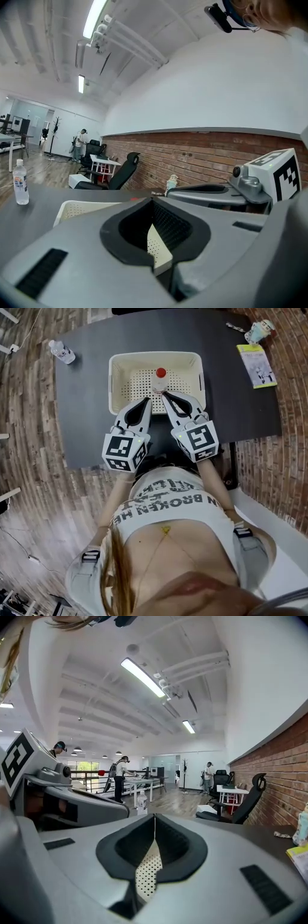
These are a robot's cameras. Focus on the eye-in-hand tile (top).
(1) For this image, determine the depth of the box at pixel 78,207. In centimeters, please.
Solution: Approx. 22 centimeters.
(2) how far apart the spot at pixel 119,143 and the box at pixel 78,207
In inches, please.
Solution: Approx. 85 inches.
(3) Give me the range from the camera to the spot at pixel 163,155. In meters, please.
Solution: Approx. 1.12 meters.
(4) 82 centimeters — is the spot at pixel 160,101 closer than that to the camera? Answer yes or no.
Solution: No.
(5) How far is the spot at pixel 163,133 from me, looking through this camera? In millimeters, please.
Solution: Approx. 1188 millimeters.
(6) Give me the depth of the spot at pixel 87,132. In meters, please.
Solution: Approx. 3.73 meters.
